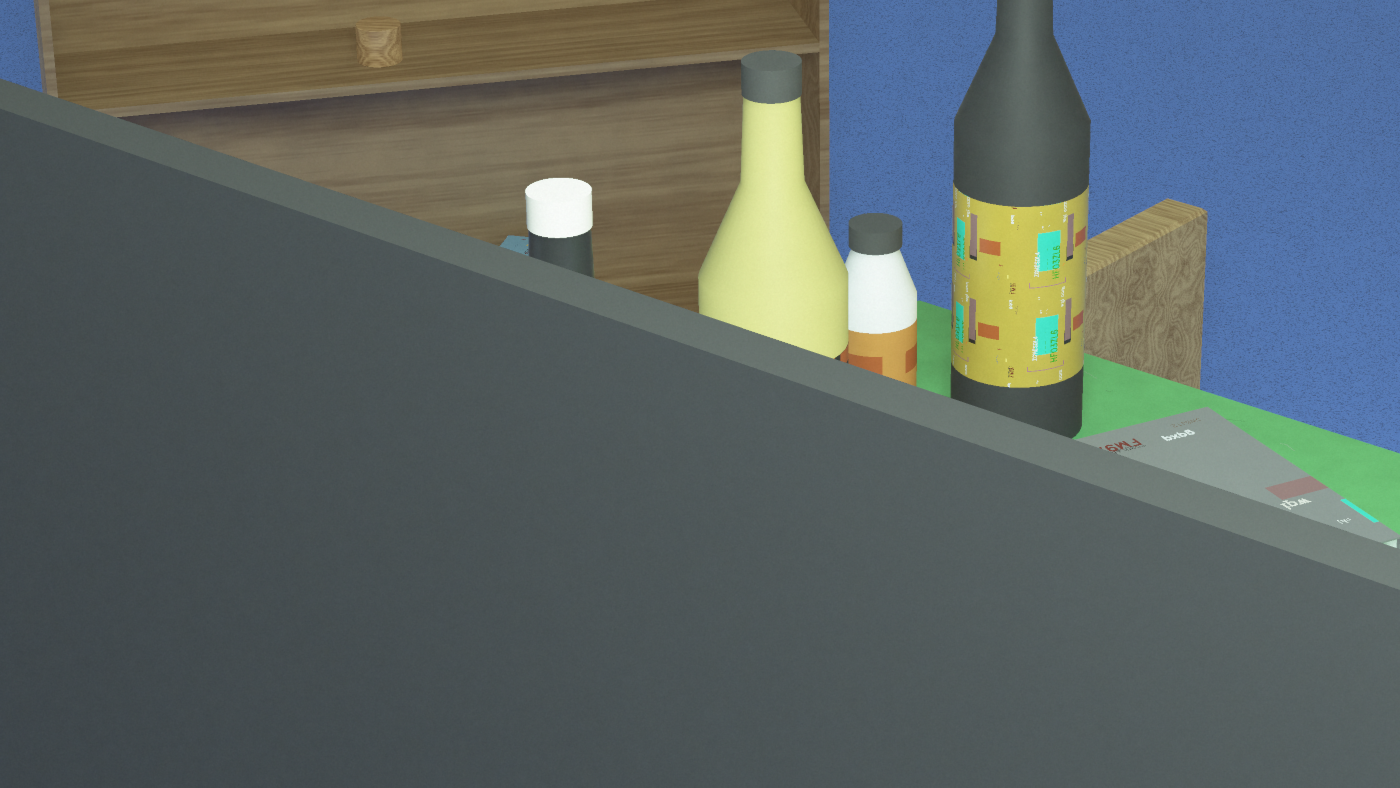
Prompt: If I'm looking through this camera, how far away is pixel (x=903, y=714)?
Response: Close to 1.12 meters.

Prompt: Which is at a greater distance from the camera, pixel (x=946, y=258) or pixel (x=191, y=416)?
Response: Farther: pixel (x=946, y=258)

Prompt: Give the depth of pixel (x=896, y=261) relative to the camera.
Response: Close to 2.06 meters.

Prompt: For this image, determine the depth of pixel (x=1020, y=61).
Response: 2.04 meters.

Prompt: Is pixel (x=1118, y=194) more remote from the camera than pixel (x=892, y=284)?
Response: Yes.

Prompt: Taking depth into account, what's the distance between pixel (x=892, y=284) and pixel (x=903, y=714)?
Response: They're about 0.95 meters apart.

